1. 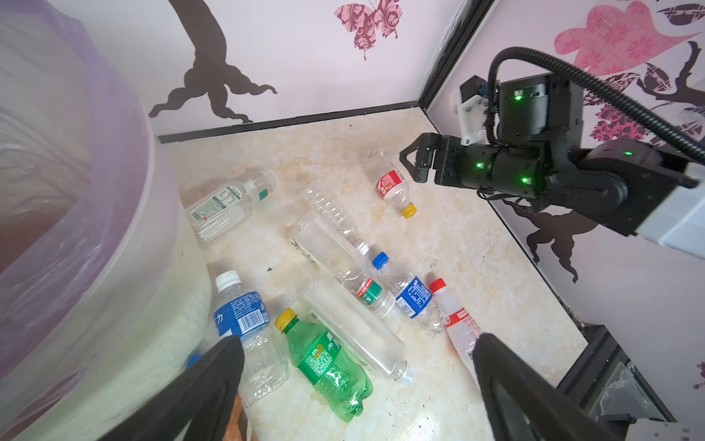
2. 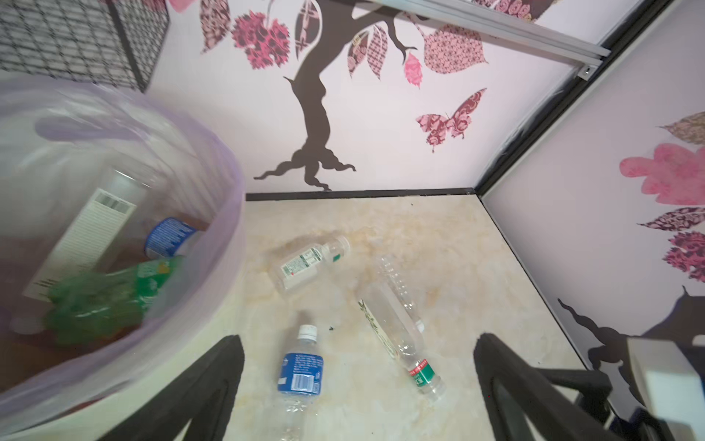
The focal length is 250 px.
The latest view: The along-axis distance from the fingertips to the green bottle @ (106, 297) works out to 12.6 cm.
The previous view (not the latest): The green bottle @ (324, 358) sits 27.5 cm from the gripper's fingertips.
